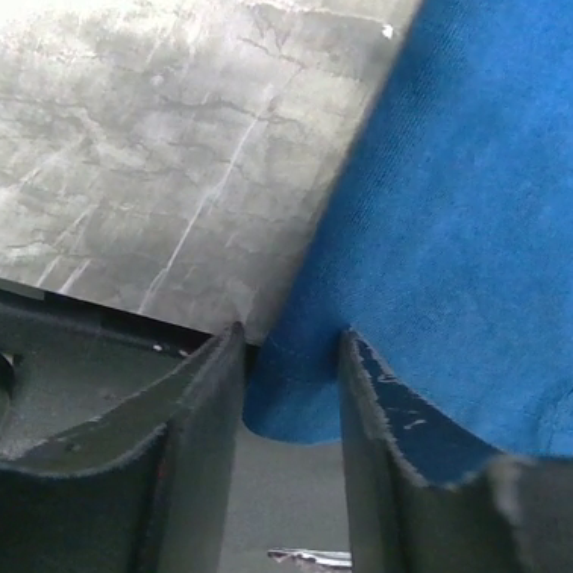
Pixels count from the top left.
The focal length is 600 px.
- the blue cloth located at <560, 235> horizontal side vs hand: Right
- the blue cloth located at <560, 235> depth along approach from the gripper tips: 24 mm
